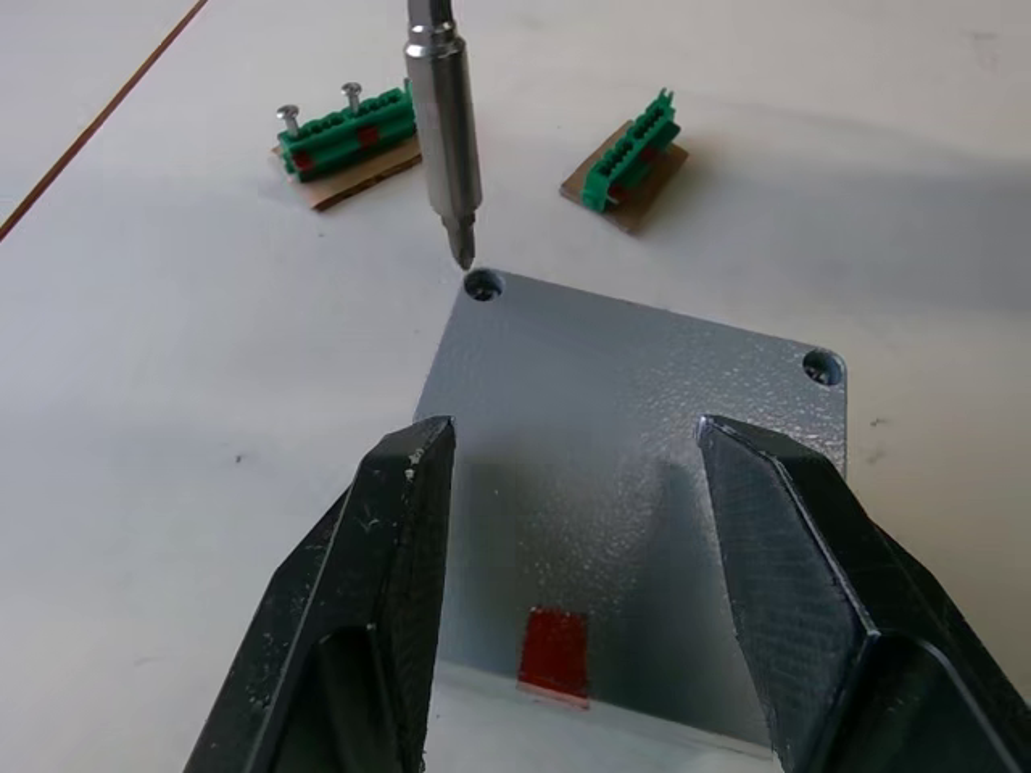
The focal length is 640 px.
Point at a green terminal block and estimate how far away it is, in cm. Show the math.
Location: (624, 165)
Endpoints: (618, 140), (649, 168)
Apparent size = √((649 − 618)² + (168 − 140)²) = 42 px
True size ≈ 1.4 cm
Depth = focal length × true size ÷ apparent size = 640 × 1.4 ÷ 42 = 21.3 cm
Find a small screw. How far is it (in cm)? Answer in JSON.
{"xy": [287, 113], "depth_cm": 19.1}
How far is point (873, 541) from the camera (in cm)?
6.4
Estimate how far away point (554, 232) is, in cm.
20.3
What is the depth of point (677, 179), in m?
0.22
